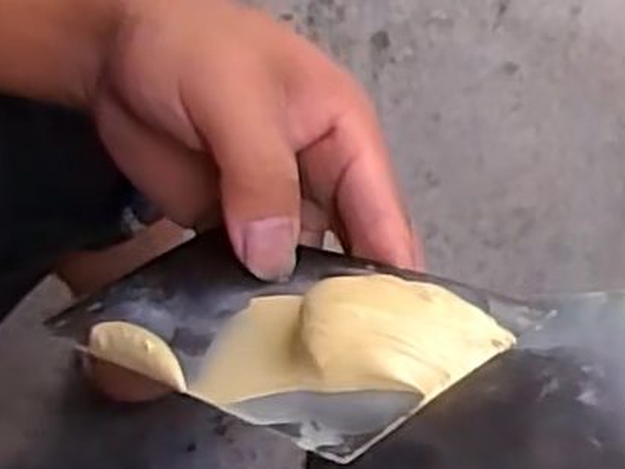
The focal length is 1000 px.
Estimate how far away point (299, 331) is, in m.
0.271
